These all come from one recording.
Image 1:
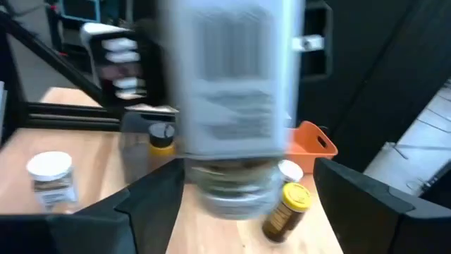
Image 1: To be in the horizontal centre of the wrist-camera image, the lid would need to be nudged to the right.
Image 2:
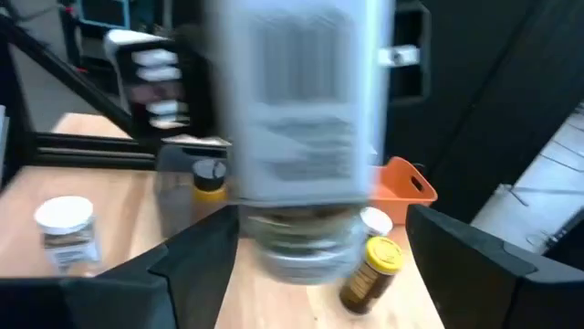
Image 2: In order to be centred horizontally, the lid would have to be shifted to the right.
